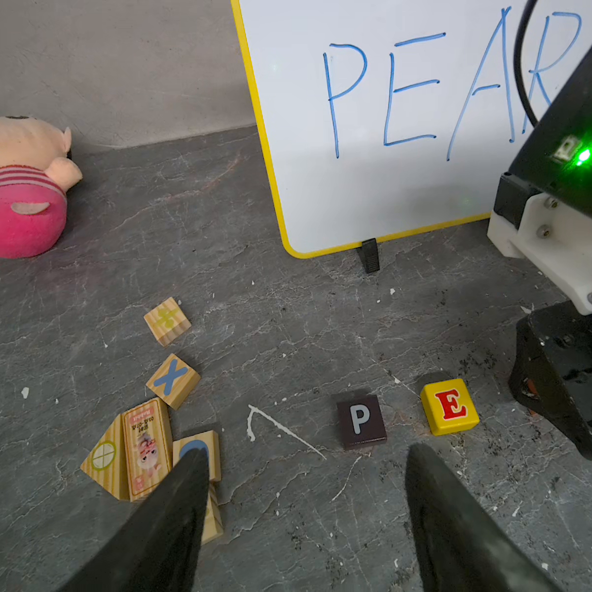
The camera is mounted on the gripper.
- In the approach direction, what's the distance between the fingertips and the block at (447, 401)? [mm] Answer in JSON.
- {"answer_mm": 108}
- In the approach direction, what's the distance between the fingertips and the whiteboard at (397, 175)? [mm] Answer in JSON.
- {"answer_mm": 232}
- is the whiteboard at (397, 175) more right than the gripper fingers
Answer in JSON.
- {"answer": true}
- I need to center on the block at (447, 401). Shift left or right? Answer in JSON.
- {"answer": "right"}
